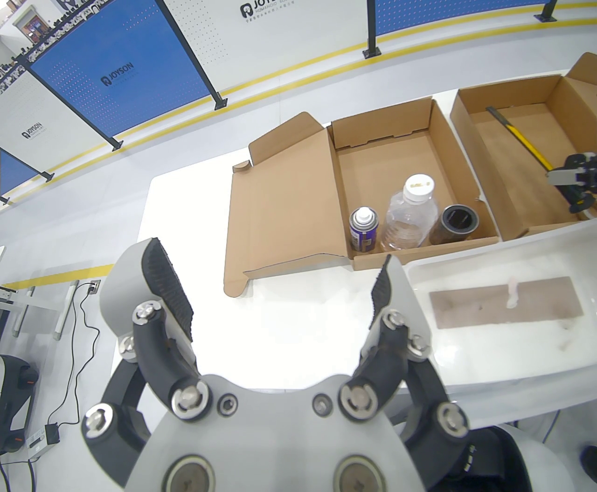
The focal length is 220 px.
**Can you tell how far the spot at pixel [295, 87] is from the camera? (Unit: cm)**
200.5 cm

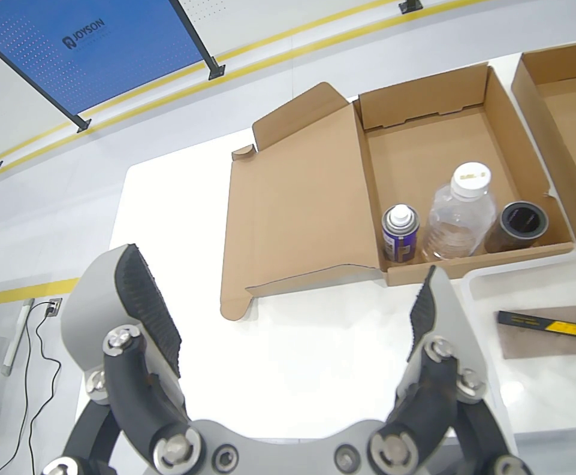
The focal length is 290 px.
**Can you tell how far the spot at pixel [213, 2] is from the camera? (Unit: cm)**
200.3 cm

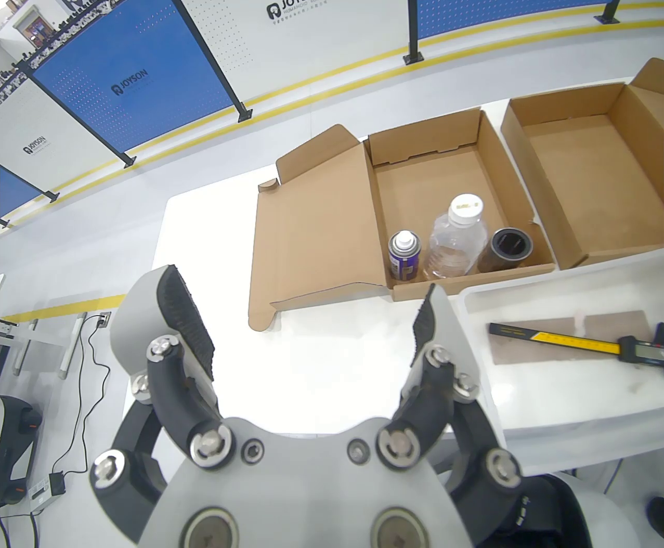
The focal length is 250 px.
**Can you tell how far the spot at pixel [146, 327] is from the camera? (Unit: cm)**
8.3 cm

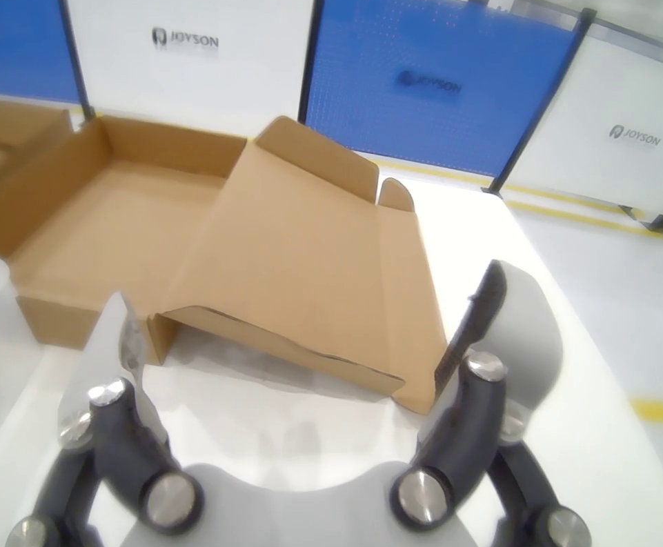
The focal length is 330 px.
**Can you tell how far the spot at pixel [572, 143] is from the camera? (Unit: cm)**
248.8 cm

